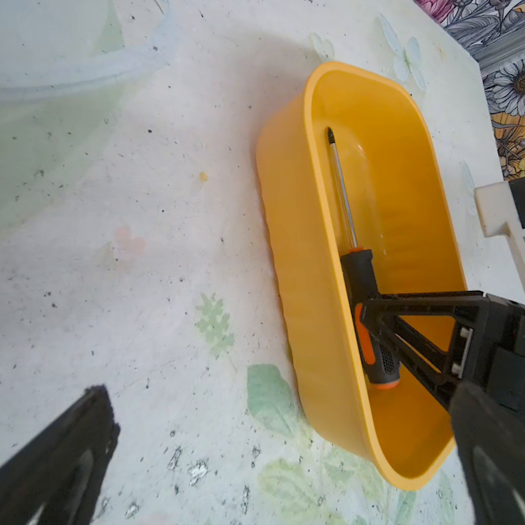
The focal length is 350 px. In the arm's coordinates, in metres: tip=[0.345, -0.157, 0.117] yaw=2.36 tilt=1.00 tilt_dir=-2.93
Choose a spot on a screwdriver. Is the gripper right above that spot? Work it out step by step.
Screwdriver: pixel (356, 260)
Spot straight below the gripper: (136, 376)
Error right in the image ≈ 0.157 m
Error up in the image ≈ 0.072 m
Image right, in the arm's axes = (cos(yaw), sin(yaw)) = (cos(2.36), sin(2.36)) = (-0.710, 0.704)
Image up, in the arm's axes = (-sin(yaw), cos(yaw)) = (-0.704, -0.710)
Move = error right × image right + error up × image up = 0.157 × (-0.710, 0.704) + 0.072 × (-0.704, -0.710) = (-0.162, 0.059) m
New position = tip + move = (0.345, -0.157) + (-0.162, 0.059) = (0.183, -0.098) m
Distance to move = √((-0.162)² + 0.059²) = 0.172 m
Lined up (within 0.02 m)? 0.172 ≥ 0.02, so no
